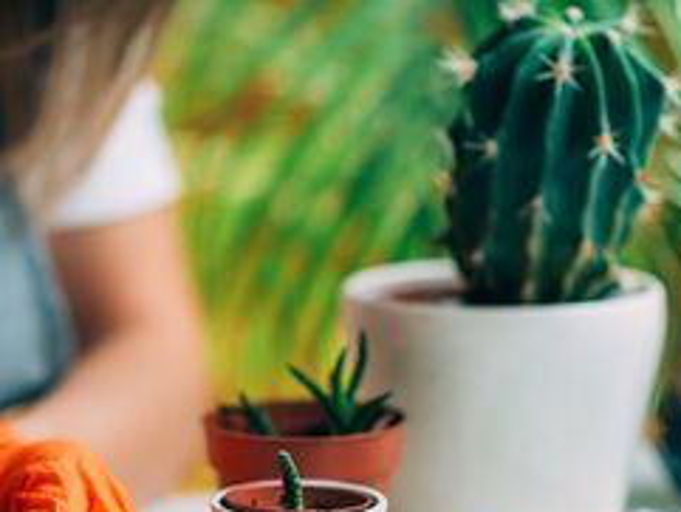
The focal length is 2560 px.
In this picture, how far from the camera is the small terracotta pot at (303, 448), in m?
1.18

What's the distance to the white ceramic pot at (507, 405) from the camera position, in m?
1.26

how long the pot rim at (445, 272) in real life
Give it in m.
0.17

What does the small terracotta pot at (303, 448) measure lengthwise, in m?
0.09

